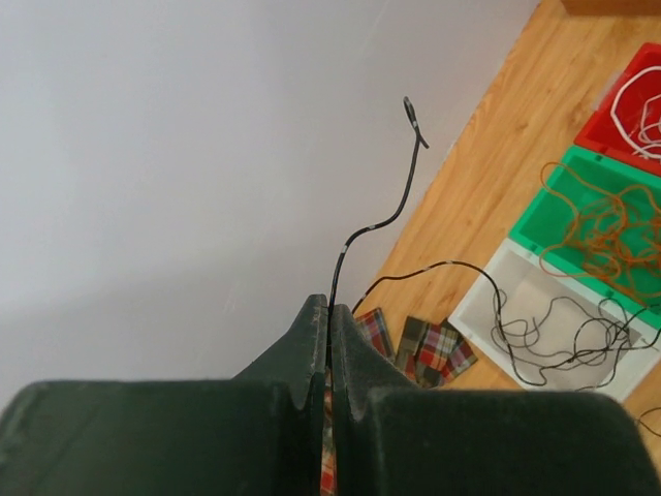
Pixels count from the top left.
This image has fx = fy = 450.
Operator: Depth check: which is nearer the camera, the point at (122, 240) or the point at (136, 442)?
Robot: Of the point at (122, 240) and the point at (136, 442), the lower depth value goes to the point at (136, 442).
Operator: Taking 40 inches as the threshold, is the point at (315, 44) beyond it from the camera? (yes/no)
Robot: no
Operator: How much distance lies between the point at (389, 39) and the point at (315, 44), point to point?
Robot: The distance of the point at (389, 39) from the point at (315, 44) is about 4.2 inches.
